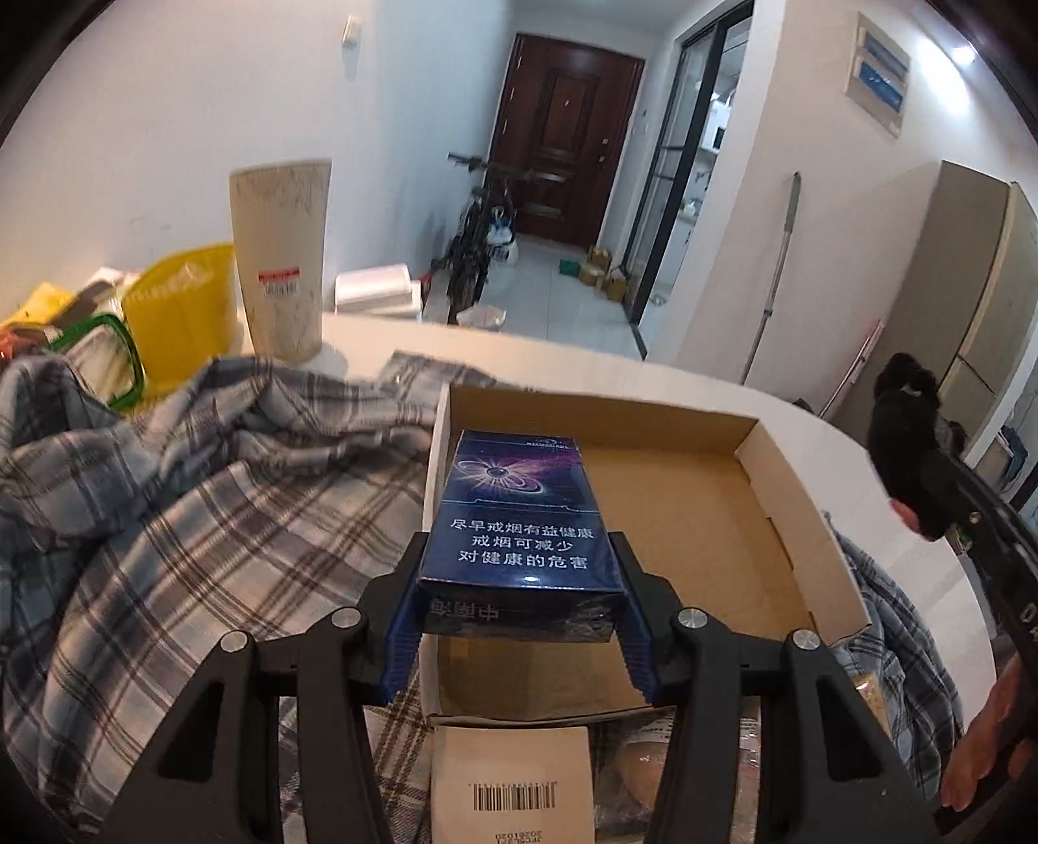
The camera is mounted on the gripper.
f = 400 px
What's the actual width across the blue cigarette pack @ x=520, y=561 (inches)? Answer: About 1.9 inches, judging by the image.
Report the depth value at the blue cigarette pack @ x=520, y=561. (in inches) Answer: Close to 3.7 inches.
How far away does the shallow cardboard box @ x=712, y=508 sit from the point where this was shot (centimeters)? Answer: That's 25.0 centimeters.
